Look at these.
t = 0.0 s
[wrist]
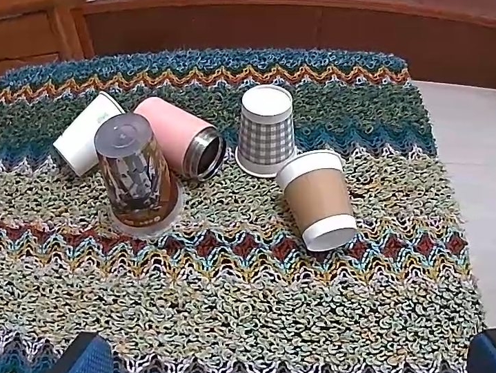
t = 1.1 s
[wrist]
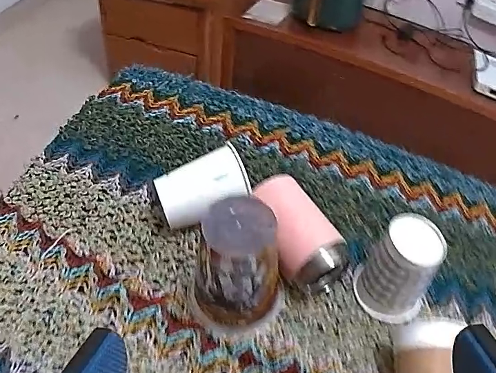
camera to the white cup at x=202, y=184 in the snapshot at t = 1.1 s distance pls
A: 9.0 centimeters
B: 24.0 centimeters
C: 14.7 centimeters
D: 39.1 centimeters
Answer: D
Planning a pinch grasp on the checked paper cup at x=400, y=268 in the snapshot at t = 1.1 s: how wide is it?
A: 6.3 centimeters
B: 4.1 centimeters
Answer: A
